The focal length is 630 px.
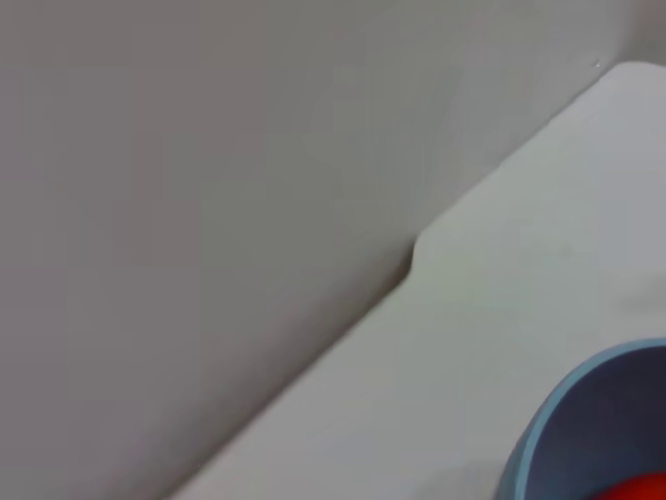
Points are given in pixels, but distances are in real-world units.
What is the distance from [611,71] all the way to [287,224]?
481 millimetres

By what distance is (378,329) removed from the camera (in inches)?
16.86

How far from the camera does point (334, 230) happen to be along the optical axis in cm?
41.4

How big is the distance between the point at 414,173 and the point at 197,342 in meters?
0.20

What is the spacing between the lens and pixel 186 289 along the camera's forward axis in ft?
1.10

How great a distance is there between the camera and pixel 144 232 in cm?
29.8

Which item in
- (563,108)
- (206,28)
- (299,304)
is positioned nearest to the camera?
(206,28)

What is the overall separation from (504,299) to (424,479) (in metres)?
0.15

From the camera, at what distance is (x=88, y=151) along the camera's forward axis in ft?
0.86

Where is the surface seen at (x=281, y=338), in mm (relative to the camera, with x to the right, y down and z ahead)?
(-29, 56, 416)

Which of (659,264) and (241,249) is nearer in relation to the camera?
(241,249)

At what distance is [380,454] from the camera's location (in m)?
0.36

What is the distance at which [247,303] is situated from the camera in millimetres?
377

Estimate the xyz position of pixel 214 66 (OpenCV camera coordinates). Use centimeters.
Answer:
(-5.1, -8.5, 29.0)

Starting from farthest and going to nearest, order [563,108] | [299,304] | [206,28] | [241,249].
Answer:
[563,108], [299,304], [241,249], [206,28]

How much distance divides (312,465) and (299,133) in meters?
0.18

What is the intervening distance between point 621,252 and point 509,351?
0.434 feet

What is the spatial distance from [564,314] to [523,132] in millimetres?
216

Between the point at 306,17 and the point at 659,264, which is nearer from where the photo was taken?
the point at 306,17

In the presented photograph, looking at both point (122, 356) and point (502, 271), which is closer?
point (122, 356)

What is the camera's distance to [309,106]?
349 mm

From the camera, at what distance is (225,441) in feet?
1.33

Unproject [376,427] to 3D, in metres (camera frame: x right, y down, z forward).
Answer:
(0.029, 0.102, 0.370)
